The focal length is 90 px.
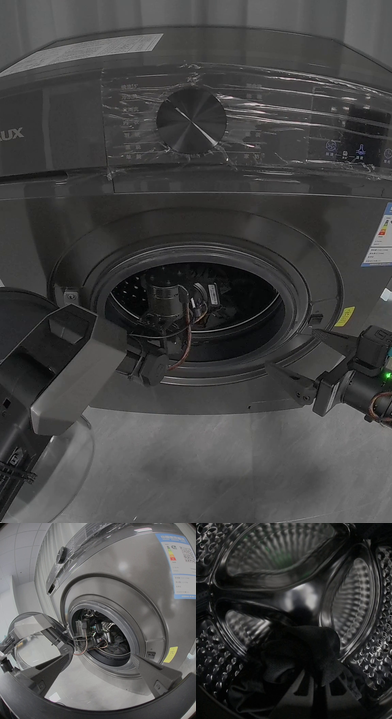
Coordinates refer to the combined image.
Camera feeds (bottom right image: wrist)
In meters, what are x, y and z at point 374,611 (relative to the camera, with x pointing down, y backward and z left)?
(-0.026, -0.192, -0.237)

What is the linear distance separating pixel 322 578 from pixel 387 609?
0.650 feet

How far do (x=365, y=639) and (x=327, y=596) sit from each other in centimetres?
19.7

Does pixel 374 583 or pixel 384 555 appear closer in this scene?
pixel 384 555

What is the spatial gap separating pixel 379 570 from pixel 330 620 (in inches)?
7.82

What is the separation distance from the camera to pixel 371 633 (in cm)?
20.0

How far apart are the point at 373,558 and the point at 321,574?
0.167 metres

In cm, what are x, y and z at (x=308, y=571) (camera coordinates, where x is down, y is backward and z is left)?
(-10.1, -16.3, -2.7)

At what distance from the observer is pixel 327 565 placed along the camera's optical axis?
0.153 m

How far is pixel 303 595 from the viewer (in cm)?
17.2

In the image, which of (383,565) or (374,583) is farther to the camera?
(374,583)

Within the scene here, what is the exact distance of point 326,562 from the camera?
0.153 metres

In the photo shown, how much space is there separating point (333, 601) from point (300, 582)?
0.085 m

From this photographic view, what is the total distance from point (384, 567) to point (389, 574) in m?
0.022

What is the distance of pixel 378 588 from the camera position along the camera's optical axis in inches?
6.34

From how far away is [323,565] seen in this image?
155mm

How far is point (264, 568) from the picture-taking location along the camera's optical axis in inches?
6.79

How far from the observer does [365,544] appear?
0.411ft

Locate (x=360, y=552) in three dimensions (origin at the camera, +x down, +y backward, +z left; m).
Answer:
(-0.179, -0.142, -0.158)

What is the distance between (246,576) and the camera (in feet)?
0.580
